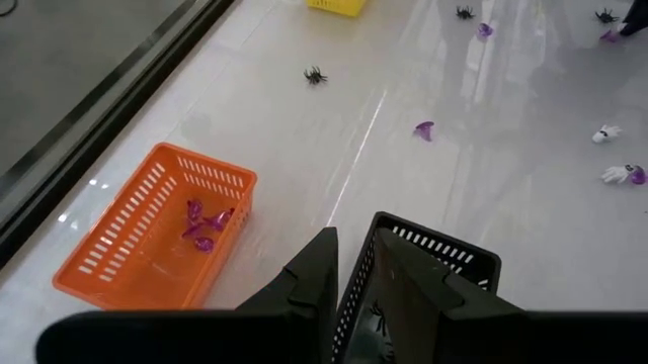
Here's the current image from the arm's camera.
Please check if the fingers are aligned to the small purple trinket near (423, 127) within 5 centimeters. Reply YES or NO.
NO

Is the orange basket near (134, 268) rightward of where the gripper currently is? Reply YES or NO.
NO

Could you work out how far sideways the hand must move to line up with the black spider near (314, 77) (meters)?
Left: 0.028 meters

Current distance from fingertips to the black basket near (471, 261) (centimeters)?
21.9 centimeters

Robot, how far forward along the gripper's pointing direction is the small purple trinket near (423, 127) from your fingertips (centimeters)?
31.2 centimeters

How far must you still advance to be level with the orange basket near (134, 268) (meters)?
0.174 meters

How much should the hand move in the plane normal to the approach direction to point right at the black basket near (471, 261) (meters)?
Right: 0.117 meters; down: 0.106 meters

